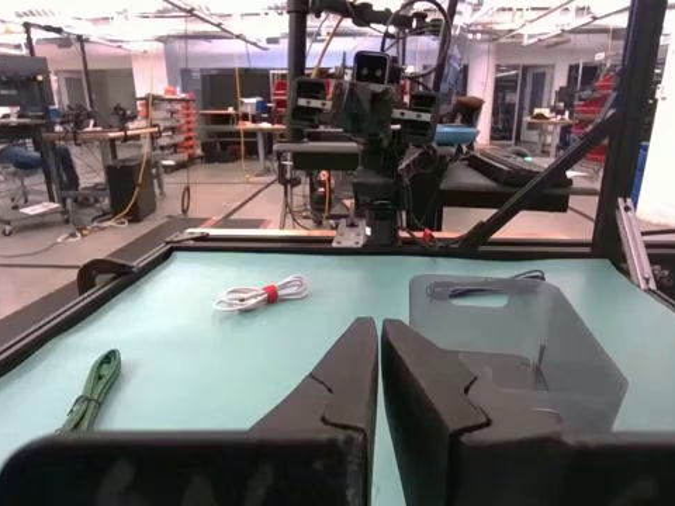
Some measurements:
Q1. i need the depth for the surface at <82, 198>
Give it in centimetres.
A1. 368.2 cm

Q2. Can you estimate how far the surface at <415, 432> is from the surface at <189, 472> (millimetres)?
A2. 49 mm

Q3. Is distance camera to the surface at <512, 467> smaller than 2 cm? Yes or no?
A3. no

